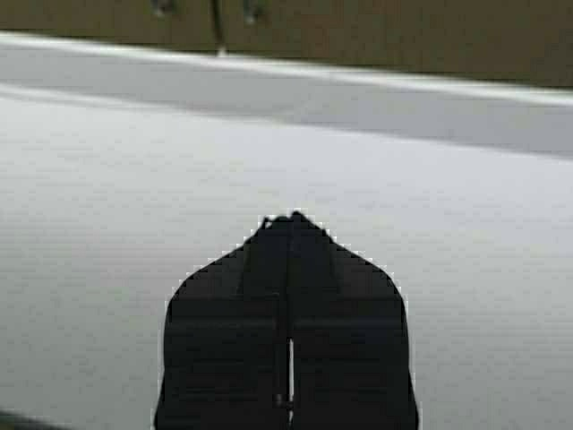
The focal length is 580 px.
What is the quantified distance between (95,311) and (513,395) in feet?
1.450

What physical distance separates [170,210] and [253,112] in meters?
0.199

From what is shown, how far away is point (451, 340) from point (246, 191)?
322 millimetres

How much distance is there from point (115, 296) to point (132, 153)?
248 millimetres

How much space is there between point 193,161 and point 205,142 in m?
0.042

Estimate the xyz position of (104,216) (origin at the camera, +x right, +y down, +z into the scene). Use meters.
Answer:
(-0.262, 0.019, 0.727)

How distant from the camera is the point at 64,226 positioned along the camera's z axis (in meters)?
0.715

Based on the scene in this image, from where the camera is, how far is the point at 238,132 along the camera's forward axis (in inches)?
33.19

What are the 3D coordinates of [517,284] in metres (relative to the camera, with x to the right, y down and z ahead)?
(0.232, 0.094, 0.644)

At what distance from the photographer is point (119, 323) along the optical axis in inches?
24.18

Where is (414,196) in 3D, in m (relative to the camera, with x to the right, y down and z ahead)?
(0.133, -0.006, 0.745)

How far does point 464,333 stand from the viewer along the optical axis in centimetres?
60.0

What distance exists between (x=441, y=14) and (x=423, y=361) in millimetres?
340

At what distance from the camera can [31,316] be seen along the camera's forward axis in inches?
24.48

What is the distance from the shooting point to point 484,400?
547 mm

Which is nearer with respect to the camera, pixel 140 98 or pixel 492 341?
pixel 492 341

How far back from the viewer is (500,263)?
2.183ft

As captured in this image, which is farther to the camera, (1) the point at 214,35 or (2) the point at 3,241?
(2) the point at 3,241

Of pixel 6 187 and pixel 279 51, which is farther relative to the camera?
pixel 6 187

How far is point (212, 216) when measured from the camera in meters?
0.724

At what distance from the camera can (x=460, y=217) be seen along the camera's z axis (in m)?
0.719
